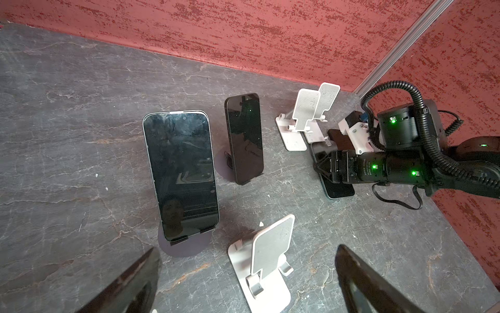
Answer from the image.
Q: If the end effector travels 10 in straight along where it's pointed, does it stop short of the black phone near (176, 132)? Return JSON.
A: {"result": false}
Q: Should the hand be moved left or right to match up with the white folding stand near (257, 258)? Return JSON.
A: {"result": "right"}
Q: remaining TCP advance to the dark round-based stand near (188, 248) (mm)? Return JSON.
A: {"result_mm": 123}
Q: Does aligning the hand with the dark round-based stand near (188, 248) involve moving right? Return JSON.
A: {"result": false}
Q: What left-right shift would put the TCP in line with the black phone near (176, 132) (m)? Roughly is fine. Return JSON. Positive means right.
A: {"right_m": -0.08}
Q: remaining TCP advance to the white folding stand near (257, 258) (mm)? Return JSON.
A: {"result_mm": 74}
